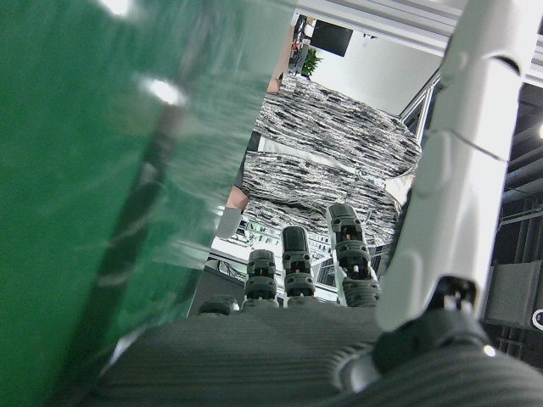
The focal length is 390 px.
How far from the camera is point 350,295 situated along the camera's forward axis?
183 mm

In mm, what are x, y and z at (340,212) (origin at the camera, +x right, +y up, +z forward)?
(40, -4, 232)

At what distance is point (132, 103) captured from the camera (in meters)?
0.081

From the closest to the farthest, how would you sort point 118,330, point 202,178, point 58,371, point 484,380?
point 484,380, point 58,371, point 118,330, point 202,178

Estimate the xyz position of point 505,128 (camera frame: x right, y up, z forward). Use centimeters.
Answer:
(4.5, 1.5, 7.5)

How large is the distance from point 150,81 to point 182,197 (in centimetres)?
6.7

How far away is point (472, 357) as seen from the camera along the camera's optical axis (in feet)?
0.214

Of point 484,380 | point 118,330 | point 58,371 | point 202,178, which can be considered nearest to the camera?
point 484,380

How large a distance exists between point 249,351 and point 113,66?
63mm

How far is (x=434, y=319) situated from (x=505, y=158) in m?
0.034

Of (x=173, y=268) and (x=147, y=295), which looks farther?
(x=173, y=268)

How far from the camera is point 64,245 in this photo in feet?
0.242

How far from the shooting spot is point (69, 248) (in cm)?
7.6

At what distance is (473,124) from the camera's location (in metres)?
0.075

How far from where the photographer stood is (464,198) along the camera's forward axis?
0.240 ft

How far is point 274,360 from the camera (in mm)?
82

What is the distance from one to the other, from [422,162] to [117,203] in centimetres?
6.8

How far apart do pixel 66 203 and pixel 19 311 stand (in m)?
0.020

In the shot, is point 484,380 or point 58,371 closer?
point 484,380

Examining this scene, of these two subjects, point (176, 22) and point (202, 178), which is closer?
point (176, 22)

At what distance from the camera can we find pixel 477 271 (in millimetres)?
72

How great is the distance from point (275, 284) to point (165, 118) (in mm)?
146

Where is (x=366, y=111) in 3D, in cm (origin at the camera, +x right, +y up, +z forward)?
(23.5, 23.9, 98.9)
